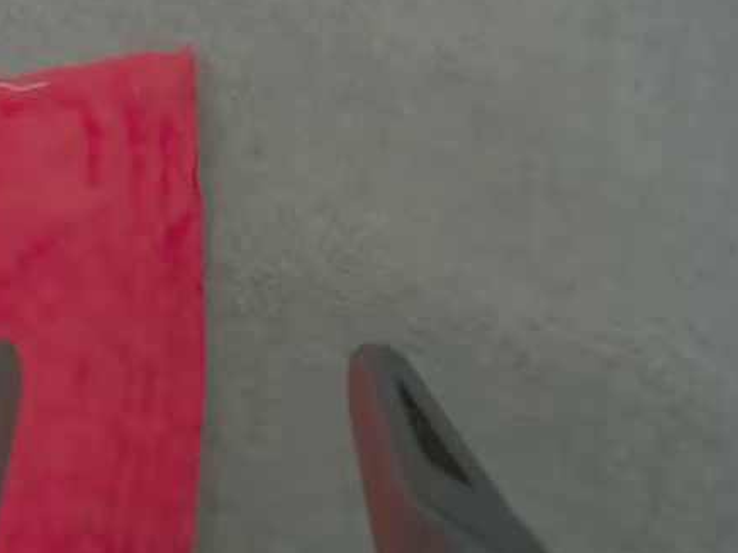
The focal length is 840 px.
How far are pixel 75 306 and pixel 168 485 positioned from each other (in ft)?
0.155

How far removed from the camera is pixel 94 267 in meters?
0.196

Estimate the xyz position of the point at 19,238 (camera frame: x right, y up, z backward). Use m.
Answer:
(-0.085, 0.009, -0.194)

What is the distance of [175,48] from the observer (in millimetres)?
217

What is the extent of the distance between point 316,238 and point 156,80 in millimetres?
59

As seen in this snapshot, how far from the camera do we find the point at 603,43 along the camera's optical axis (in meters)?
0.248

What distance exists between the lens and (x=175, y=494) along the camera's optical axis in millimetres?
188

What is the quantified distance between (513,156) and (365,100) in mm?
40

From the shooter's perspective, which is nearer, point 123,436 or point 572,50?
point 123,436

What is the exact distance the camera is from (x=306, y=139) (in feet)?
0.713

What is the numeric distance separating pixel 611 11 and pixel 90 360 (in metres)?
0.174

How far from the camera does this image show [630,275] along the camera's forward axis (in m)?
0.228

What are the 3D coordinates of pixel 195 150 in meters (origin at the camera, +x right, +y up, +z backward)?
(-0.044, 0.032, -0.210)

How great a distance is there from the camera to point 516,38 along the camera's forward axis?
24.2cm

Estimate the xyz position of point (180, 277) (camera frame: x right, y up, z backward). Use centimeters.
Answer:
(-4.5, -0.1, -20.1)

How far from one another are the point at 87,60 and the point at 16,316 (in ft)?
0.234

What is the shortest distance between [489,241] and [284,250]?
5.1 cm

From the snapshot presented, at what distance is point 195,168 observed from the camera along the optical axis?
209 millimetres

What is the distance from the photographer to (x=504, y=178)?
0.745 ft
